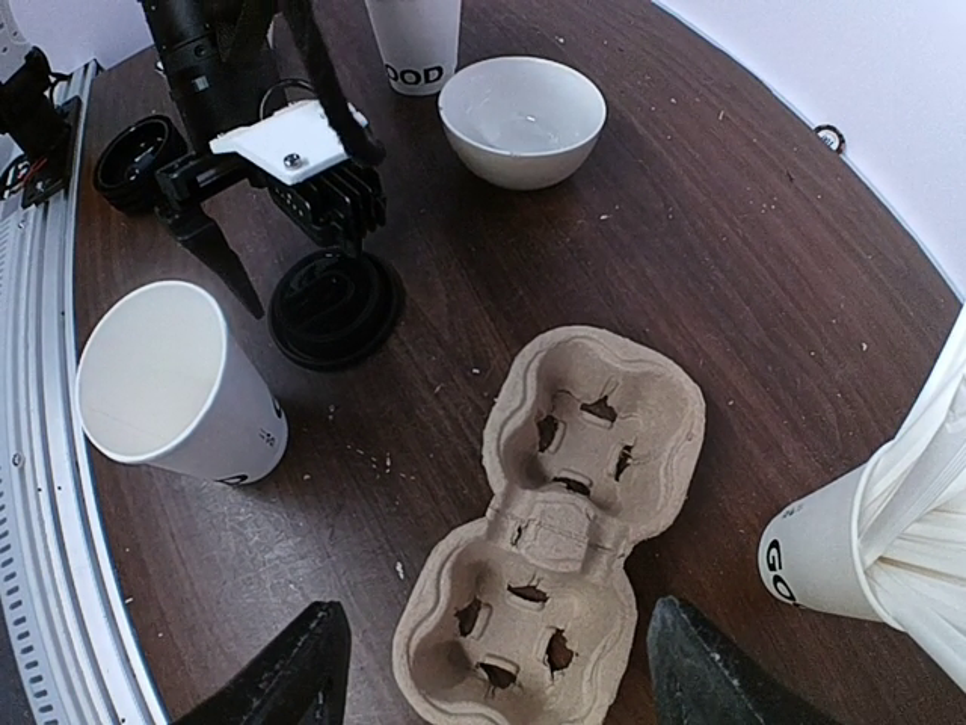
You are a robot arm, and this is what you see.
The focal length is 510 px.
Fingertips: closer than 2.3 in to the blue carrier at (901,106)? No blue carrier in view, so I can't say.
how much further does the gripper need to advance to be level with the cardboard cup carrier 4.7 in
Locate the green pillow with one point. I'd need a view that shows the green pillow, and this one doesn't.
